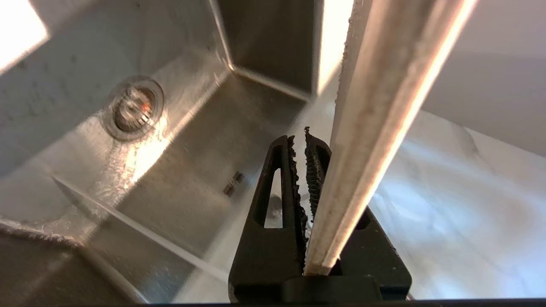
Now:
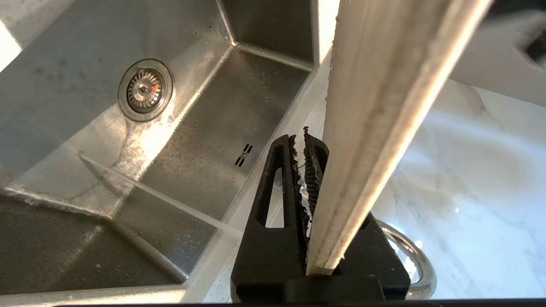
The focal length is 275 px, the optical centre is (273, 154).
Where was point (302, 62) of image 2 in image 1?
[300, 91]
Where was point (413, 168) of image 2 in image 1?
[405, 206]
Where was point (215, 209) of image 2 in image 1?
[198, 241]
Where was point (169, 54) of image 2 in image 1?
[162, 72]
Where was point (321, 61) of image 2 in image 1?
[320, 90]
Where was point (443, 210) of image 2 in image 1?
[435, 252]
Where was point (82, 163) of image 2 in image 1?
[55, 185]
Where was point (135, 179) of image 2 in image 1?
[114, 201]
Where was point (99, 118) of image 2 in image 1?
[79, 135]
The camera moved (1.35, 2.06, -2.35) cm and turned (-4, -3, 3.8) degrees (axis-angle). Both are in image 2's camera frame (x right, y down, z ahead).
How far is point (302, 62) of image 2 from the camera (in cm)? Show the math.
Match in image 1: (300, 91)
Lens distortion: small
Without the rotation = (300, 91) rotated by (4, 3, -3.8) degrees = (310, 68)
Shift in x = 310 − 302 = 8 px, too small to triangulate
Depth ≈ 60.5 cm
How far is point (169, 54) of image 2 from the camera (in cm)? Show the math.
Match in image 1: (162, 72)
Lens distortion: small
Without the rotation = (162, 72) rotated by (4, 3, -3.8) degrees = (170, 60)
Shift in y = 60 − 54 = 6 px, too small to triangulate
Depth ≈ 50.1 cm
